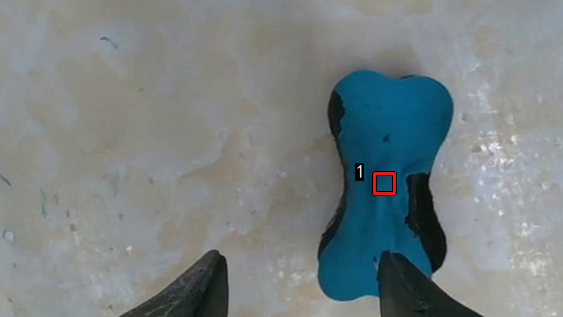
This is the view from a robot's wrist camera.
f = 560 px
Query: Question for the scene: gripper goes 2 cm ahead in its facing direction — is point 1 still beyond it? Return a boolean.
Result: true
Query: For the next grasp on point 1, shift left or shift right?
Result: right
